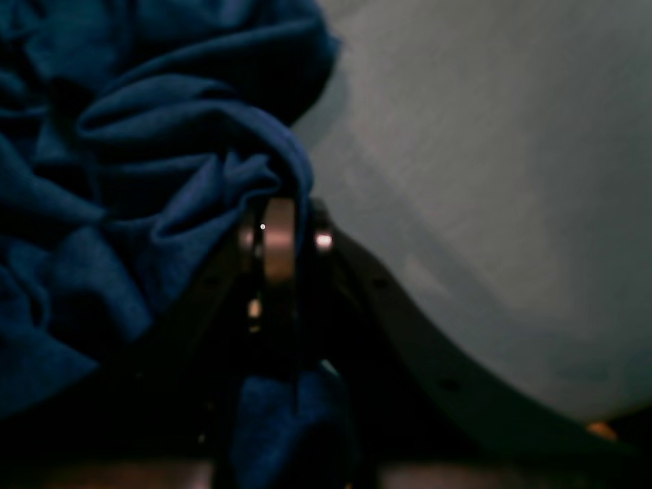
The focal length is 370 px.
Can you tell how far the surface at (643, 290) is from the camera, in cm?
It's about 12.5 centimeters away.
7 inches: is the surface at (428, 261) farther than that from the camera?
no
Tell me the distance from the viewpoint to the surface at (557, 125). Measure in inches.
The depth is 5.5 inches.
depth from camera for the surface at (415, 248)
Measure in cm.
The depth is 13.8 centimeters.
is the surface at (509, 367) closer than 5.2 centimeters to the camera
no
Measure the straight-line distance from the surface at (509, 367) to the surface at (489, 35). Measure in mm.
I get 125 millimeters.
